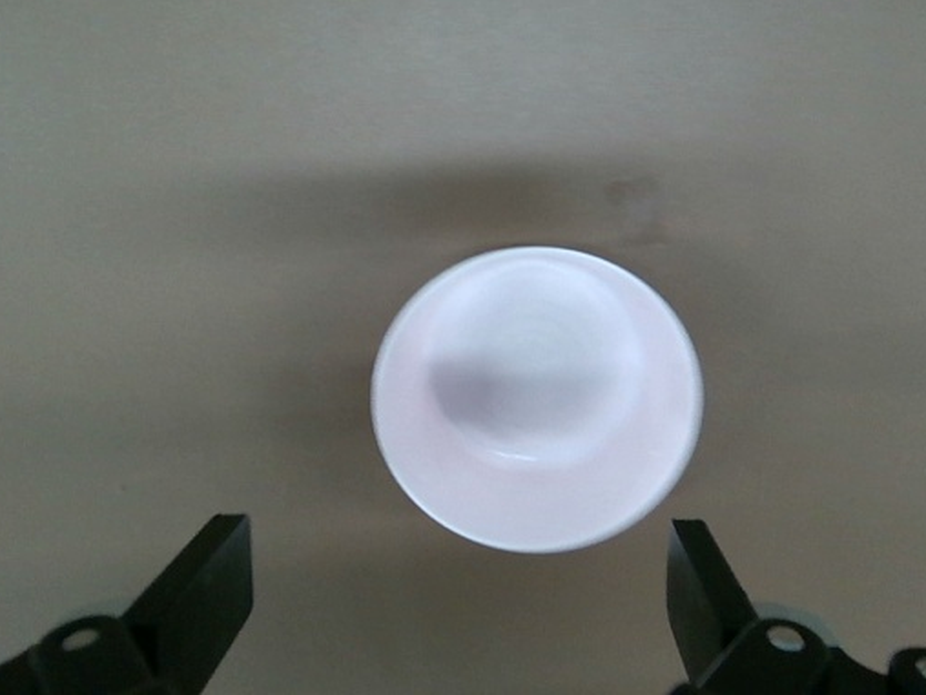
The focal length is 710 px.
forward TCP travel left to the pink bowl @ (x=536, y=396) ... 14.8 centimetres
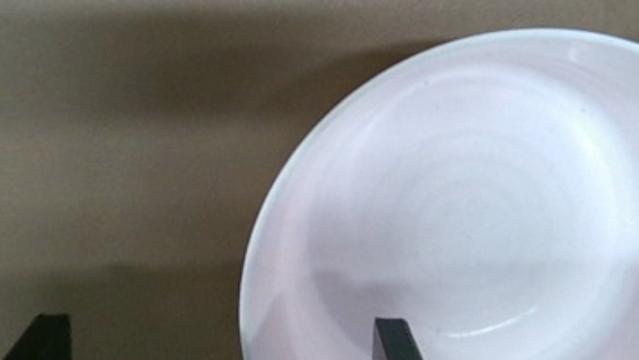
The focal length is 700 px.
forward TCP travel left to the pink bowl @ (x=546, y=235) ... 2.0 centimetres
